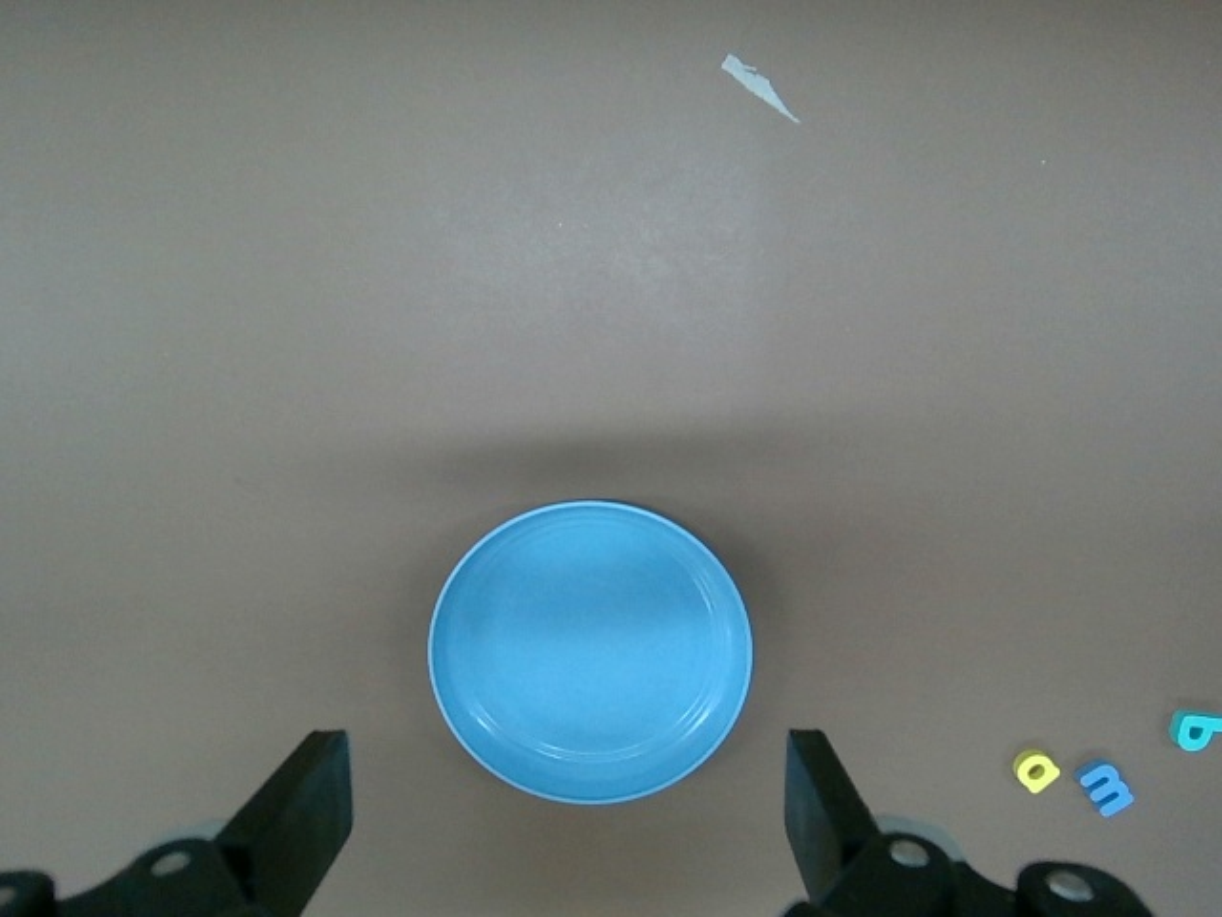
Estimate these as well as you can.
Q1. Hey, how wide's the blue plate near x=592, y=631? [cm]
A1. 19.7

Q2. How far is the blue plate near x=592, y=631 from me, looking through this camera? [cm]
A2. 46.7

